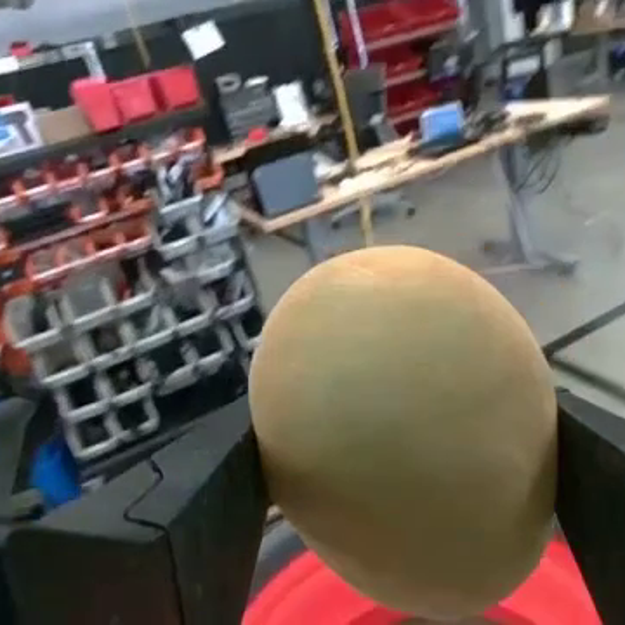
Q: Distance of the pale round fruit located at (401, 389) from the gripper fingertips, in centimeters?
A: 2.9 centimeters.
